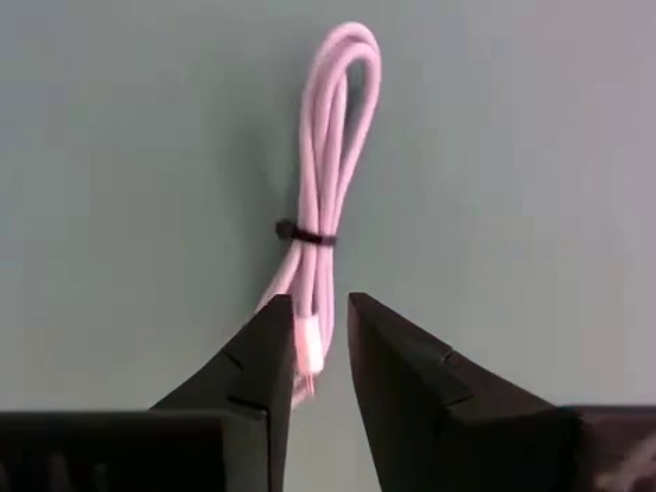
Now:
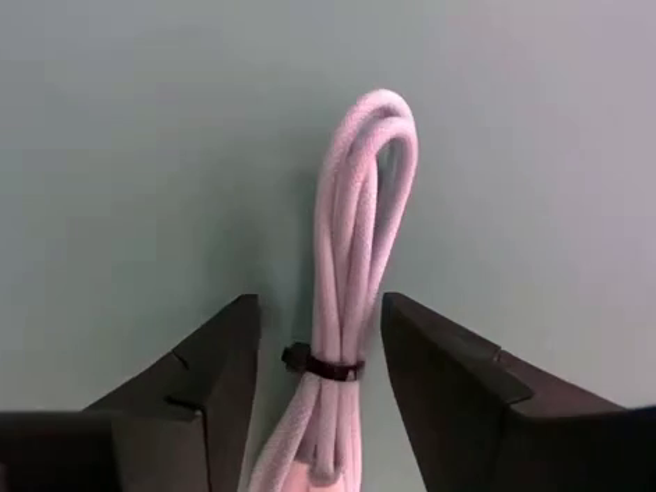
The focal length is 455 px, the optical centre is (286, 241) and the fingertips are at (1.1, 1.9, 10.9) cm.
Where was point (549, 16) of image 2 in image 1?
out of view
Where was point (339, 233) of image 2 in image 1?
[316, 129]
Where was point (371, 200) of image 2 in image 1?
[341, 104]
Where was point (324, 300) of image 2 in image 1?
[306, 183]
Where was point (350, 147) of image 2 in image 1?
[325, 63]
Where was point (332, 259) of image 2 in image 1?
[312, 150]
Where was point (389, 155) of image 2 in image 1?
[360, 79]
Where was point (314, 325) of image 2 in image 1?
[299, 204]
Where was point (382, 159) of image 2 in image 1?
[353, 80]
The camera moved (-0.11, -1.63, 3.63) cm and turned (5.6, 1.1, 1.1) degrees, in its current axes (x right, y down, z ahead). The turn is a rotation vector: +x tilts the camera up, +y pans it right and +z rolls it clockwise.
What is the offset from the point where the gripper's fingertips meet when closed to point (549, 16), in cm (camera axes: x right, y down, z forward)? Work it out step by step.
In image 1: out of view, so can't triangulate
Depth by eye ≈ 11.4 cm
Right of the camera = (x - centre x) * depth / focal length = (549 - 286) * 11.4 / 455 = 6.6 cm
Down from the camera = (y - centre y) * depth / focal length = (16 - 241) * 11.4 / 455 = -5.6 cm
Offset = (right, down, depth) - fingertips = (6.6, -5.6, 11.4) - (1.1, 1.9, 10.9) = (5.5, -7.5, 0.5) cm
If I closed now, would that point be between the fingertips? no
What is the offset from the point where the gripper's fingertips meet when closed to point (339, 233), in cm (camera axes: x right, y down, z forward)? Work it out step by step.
In image 1: (316, 129)
Lens distortion: small
Without the rotation = (316, 129) rotated by (-5.6, -1.1, -1.1) degrees = (305, 175)
Shift in y = 175 - 233 = -58 px
Pixels from centre = 175 - 241 = -66 px
Depth = (focal length * move down - pixels from centre * move ahead) / shift = (455 * (-1.63) - (-66) * 3.63) / (-58) = (-741.65 - (-239.58)) / (-58) = -502.07 / (-58) = 8.7 cm
Right of the camera = (x - centre x) * depth / focal length = (339 - 286) * 8.7 / 455 = 1.0 cm
Down from the camera = (y - centre y) * depth / focal length = (233 - 241) * 8.7 / 455 = -0.2 cm
Offset = (right, down, depth) - fingertips = (1.0, -0.2, 8.7) - (1.1, 1.9, 10.9) = (-0.1, -2.1, -2.2) cm
If I closed now, would that point be between the fingertips? no
